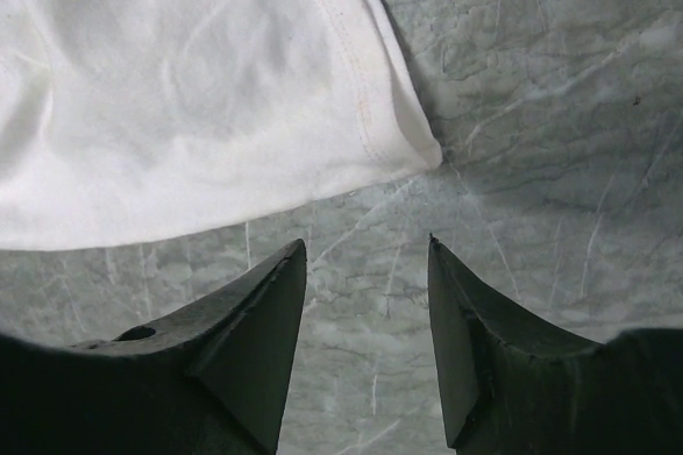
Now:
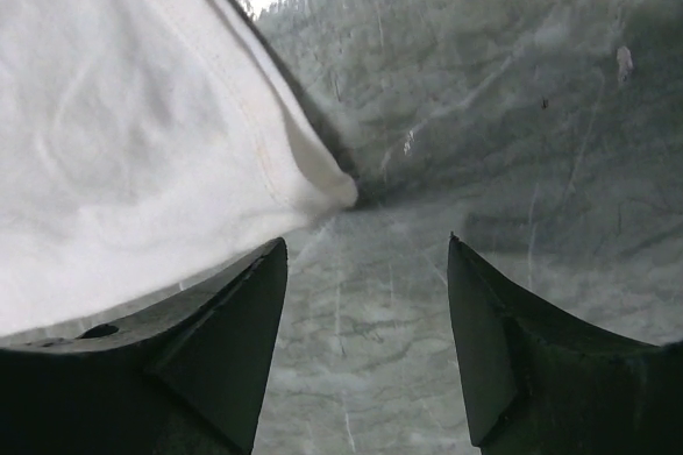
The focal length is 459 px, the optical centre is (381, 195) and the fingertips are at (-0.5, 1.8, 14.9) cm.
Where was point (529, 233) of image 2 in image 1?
[595, 221]
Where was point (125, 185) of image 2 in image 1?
[224, 121]
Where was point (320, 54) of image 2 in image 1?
[436, 25]
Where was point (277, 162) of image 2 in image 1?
[377, 117]
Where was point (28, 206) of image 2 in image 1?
[133, 126]
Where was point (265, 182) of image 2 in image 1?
[361, 134]
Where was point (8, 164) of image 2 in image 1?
[133, 82]
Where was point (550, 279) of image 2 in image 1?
[605, 270]
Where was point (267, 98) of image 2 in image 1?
[378, 58]
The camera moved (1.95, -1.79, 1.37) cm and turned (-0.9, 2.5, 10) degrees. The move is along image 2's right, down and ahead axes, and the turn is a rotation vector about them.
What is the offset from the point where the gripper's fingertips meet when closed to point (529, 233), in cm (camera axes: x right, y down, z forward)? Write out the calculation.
In image 1: (595, 221)
Lens distortion: small
Without the rotation = (595, 221) rotated by (0.9, -2.5, -10) degrees = (572, 178)
Shift in y = 178 − 233 = -55 px
Pixels from centre = 178 − 195 = -17 px
Depth = (focal length × move down − pixels from centre × move ahead) ÷ shift = (459 × (-1.79) − (-17) × 1.37) ÷ (-55) = (-821.61 − (-23.29)) ÷ (-55) = -798.32 ÷ (-55) = 14.5 cm
Right of the camera = (x − centre x) × depth ÷ focal length = (529 − 381) × 14.5 ÷ 459 = 4.7 cm
Down from the camera = (y − centre y) × depth ÷ focal length = (233 − 195) × 14.5 ÷ 459 = 1.2 cm
Offset = (right, down, depth) − fingertips = (4.7, 1.2, 14.5) − (-0.5, 1.8, 14.9) = (5.2, -0.6, -0.4) cm
Between the fingers? no
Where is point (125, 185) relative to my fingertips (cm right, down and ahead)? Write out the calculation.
In image 1: (224, 121)
Lens distortion: small
Without the rotation = (224, 121) rotated by (0.9, -2.5, -10) degrees = (190, 143)
Shift in x = 190 − 125 = 65 px
Pixels from centre = 190 − 381 = -191 px
Depth = (focal length × move right − pixels from centre × move ahead) ÷ shift = (459 × 1.95 − (-191) × 1.37) ÷ 65 = (895.05 − (-261.67)) ÷ 65 = 1156.72 ÷ 65 = 17.8 cm
Right of the camera ≈ -10.1 cm
Down from the camera ≈ -0.4 cm
Offset = (right, down, depth) − fingertips = (-10.1, -0.4, 17.8) − (-0.5, 1.8, 14.9) = (-9.6, -2.2, 2.9) cm
Between the fingers? no
